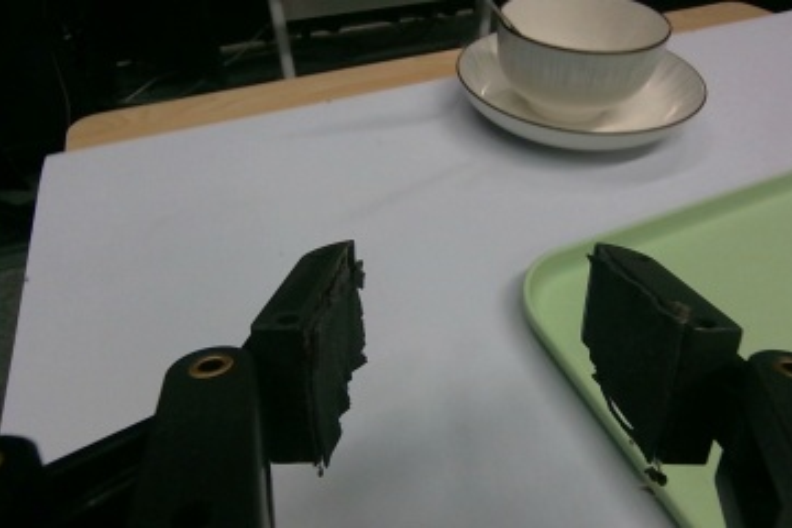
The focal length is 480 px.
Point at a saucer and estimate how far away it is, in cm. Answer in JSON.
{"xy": [634, 115], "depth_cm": 34.9}
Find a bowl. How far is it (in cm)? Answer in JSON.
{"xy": [566, 29], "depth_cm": 36.3}
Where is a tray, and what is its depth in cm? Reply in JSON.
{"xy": [779, 247], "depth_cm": 26.8}
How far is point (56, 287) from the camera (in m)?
0.246
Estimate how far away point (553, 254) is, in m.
0.244
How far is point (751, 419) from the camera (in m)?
0.065
